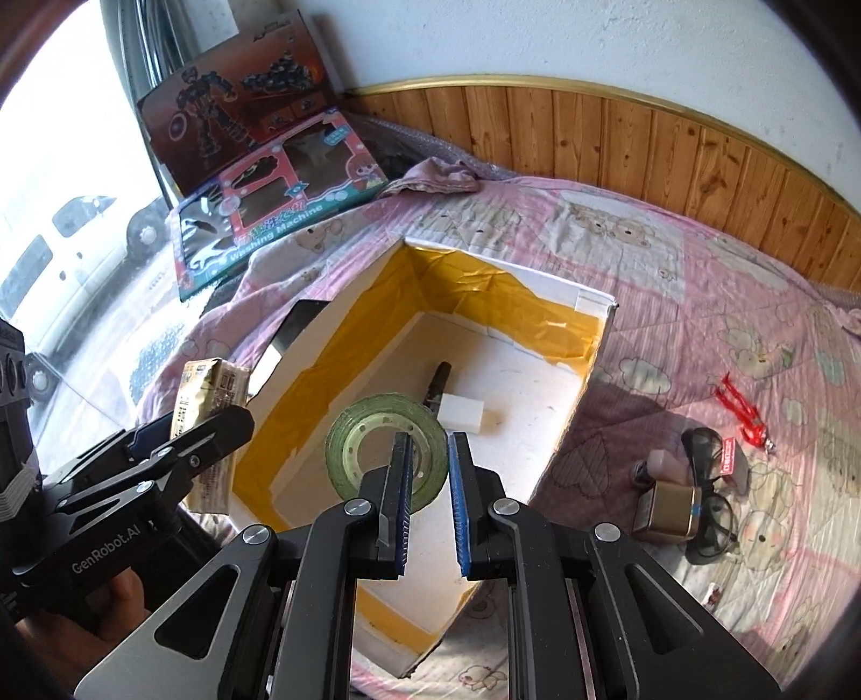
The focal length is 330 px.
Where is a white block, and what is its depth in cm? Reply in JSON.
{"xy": [463, 412], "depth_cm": 31.5}
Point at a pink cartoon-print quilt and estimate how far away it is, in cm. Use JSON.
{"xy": [700, 280], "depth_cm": 37.8}
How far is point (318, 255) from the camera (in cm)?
56.3
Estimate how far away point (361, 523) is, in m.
0.07
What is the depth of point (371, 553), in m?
0.07
